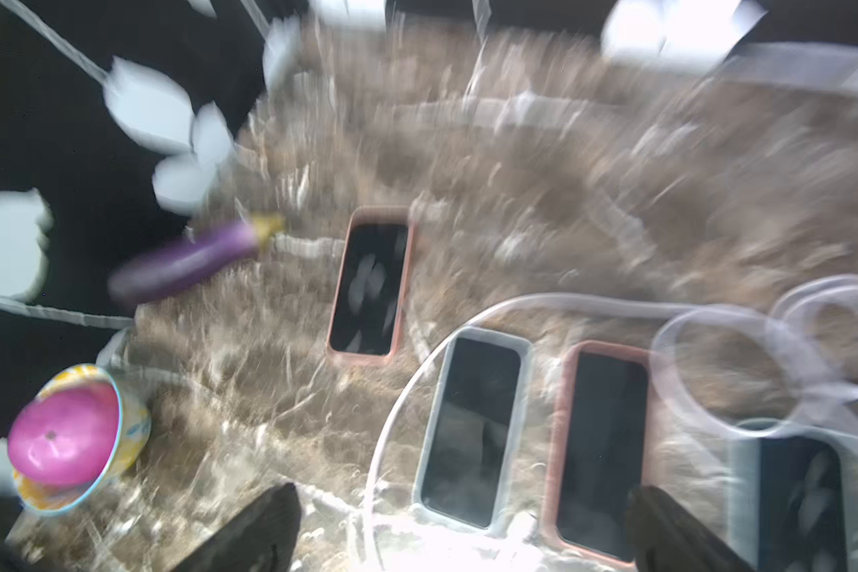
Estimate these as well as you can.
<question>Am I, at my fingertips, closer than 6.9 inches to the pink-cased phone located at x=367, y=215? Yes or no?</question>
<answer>no</answer>
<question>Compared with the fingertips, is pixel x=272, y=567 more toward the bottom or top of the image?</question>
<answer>bottom</answer>
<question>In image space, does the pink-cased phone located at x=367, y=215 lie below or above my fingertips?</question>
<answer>above</answer>
